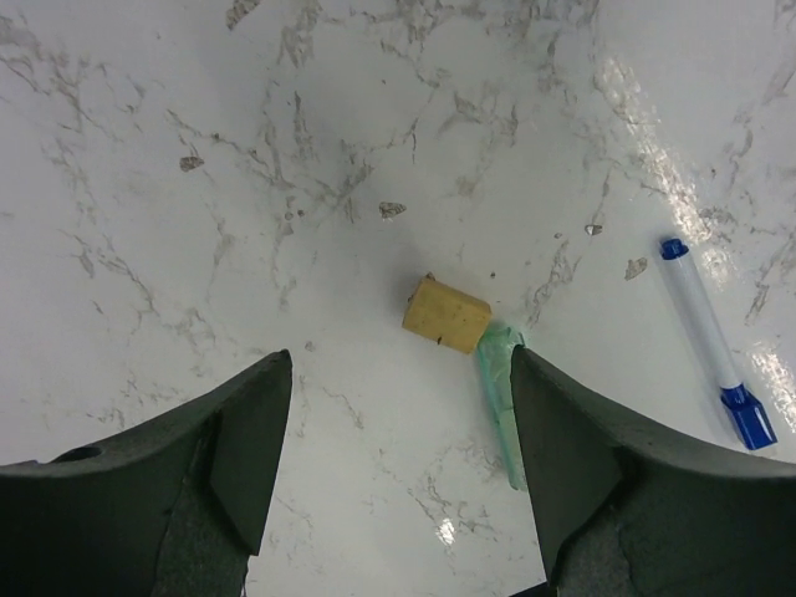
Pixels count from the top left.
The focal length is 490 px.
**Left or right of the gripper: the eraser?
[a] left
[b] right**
b

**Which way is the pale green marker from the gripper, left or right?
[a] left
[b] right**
b

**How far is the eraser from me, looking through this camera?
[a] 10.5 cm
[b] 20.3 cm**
b

